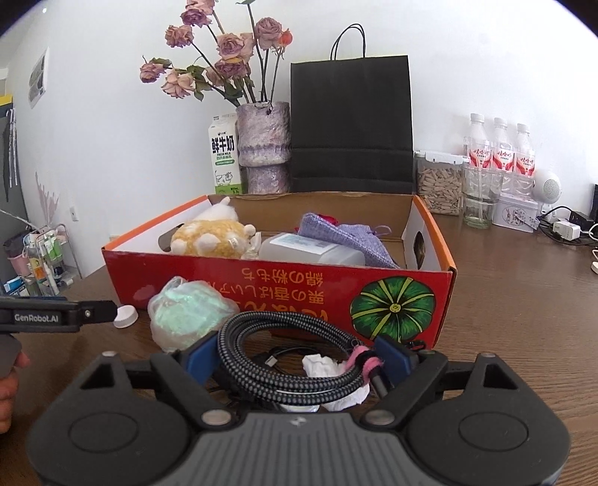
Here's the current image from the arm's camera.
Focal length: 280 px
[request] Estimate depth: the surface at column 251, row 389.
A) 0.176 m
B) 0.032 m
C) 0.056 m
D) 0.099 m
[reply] D
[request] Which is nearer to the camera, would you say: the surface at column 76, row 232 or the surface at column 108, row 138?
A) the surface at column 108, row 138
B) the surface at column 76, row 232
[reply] A
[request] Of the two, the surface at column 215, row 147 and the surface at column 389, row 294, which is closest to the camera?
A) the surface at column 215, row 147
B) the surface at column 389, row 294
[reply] B
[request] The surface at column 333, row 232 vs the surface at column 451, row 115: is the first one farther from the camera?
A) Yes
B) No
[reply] B
